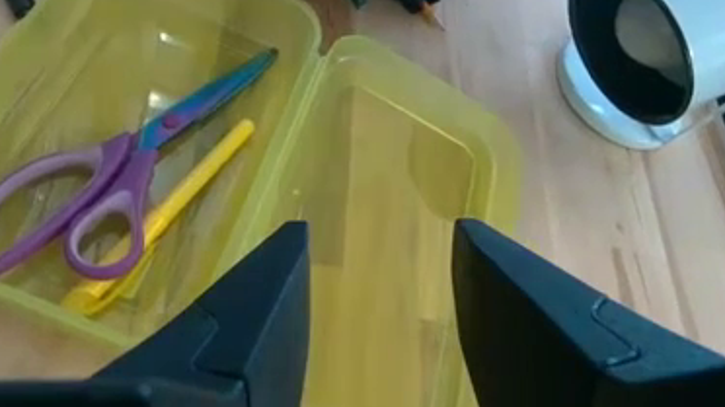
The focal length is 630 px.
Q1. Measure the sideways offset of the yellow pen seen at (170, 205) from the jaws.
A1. 8.5 cm left or so.

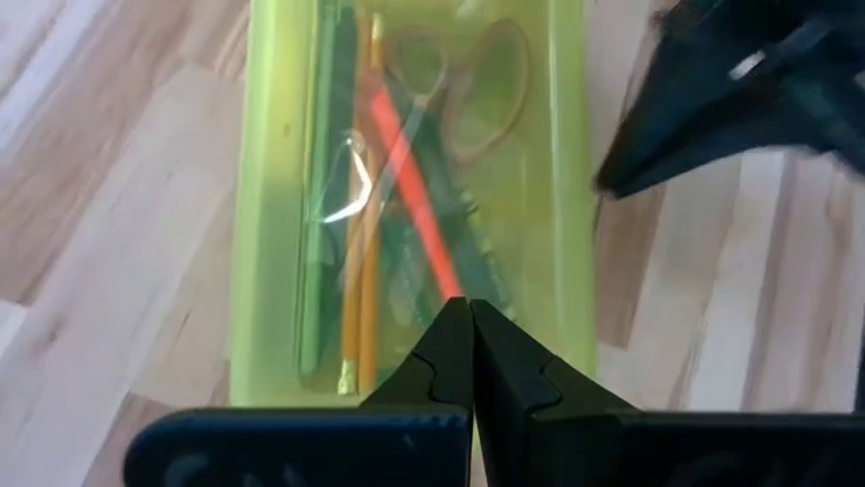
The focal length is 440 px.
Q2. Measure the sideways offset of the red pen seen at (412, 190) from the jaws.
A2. 2.2 cm left or so.

